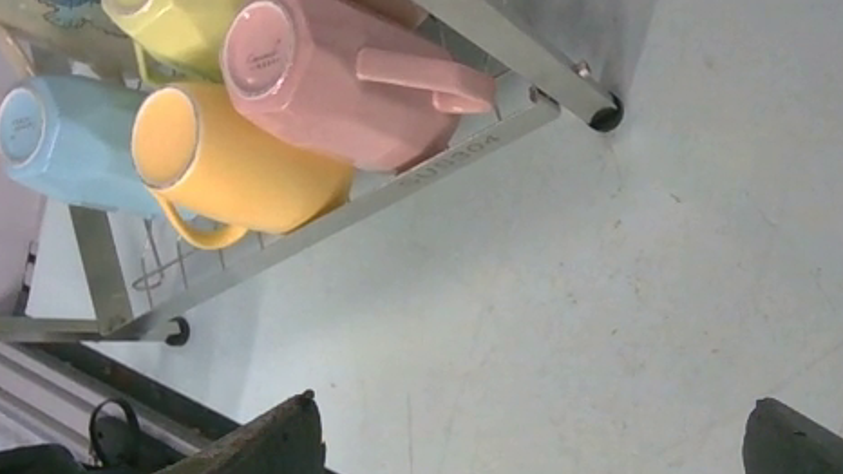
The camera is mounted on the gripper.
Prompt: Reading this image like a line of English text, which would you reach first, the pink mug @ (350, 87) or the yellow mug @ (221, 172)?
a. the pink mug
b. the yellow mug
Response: b. the yellow mug

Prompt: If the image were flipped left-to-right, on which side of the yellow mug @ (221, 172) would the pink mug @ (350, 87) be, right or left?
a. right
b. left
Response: b. left

